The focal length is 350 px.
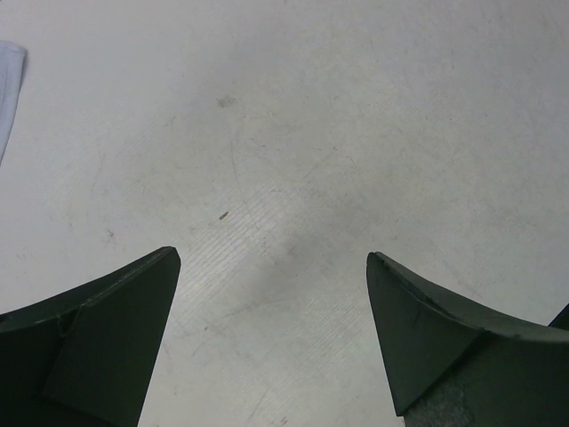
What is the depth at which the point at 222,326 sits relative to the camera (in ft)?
1.237

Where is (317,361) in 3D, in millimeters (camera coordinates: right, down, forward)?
(38, 157, 380)

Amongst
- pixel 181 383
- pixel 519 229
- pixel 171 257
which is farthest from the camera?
pixel 519 229

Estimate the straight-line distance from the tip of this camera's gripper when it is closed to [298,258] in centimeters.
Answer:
23.9

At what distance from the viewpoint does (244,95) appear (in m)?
0.393

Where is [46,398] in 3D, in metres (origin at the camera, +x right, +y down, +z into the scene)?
(-0.048, 0.037, 0.070)

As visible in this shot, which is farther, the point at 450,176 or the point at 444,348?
the point at 450,176

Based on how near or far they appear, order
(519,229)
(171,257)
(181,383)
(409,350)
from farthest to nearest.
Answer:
(519,229), (181,383), (171,257), (409,350)

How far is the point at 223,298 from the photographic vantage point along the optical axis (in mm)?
379

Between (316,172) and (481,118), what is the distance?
20.6cm

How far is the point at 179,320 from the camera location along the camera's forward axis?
376 millimetres

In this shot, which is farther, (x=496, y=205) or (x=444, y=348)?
(x=496, y=205)

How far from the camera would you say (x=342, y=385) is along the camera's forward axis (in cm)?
37.9

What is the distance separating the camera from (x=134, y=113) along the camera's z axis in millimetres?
385

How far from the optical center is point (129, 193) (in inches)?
15.00

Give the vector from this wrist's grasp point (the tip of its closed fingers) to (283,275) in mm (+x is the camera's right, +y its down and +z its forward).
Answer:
(6, 46, 234)

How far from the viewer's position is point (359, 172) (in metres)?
0.395

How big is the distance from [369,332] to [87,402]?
0.344 metres

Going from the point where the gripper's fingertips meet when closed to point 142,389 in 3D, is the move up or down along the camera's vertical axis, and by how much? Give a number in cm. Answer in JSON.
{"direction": "down", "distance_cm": 4.0}

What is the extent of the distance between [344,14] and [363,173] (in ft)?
0.617

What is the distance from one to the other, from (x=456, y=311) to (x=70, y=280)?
398 millimetres

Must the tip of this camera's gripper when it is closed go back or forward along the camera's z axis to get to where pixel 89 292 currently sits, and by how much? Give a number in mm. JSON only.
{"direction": "back", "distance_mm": 55}

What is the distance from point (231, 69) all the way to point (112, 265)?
25.3 centimetres

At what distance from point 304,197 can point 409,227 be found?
0.124 metres

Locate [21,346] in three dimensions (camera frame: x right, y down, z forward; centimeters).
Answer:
(-4.7, 2.3, 6.2)

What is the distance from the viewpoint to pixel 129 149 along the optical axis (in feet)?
1.257

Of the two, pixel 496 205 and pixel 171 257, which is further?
pixel 496 205
